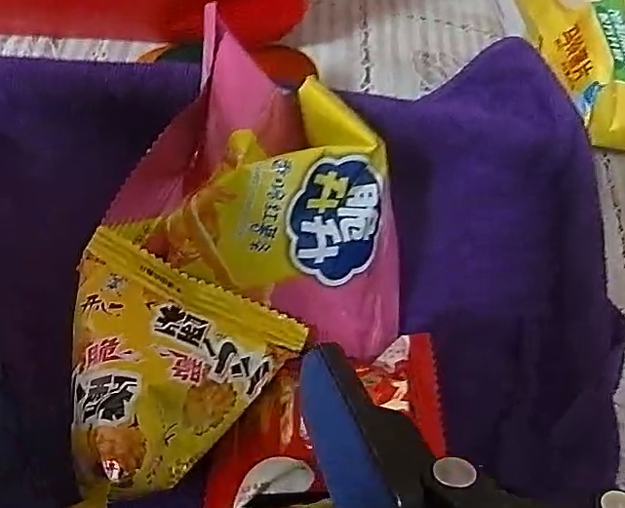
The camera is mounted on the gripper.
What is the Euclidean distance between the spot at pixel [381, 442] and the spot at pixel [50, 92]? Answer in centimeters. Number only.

17.8

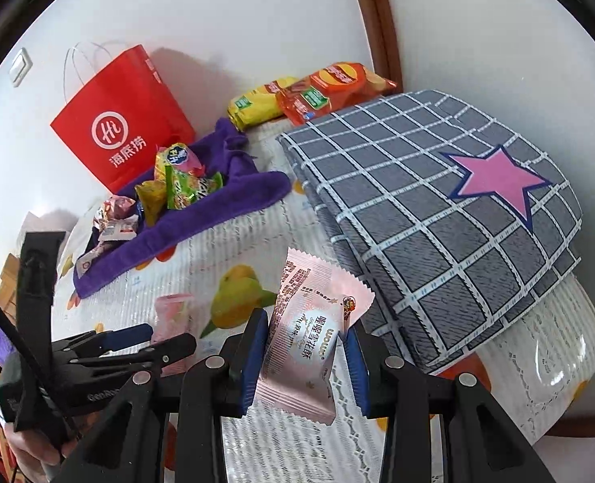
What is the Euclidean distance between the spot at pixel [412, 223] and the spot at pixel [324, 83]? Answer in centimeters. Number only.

31.4

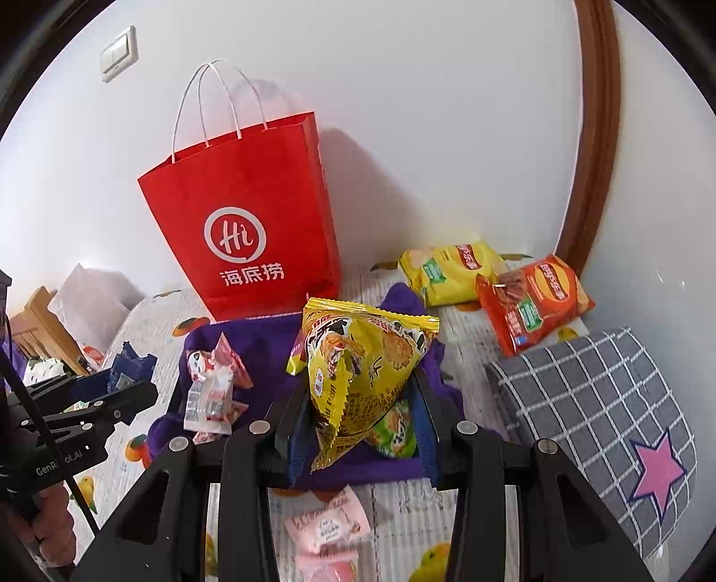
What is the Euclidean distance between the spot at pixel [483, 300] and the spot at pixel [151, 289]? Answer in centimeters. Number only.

67.4

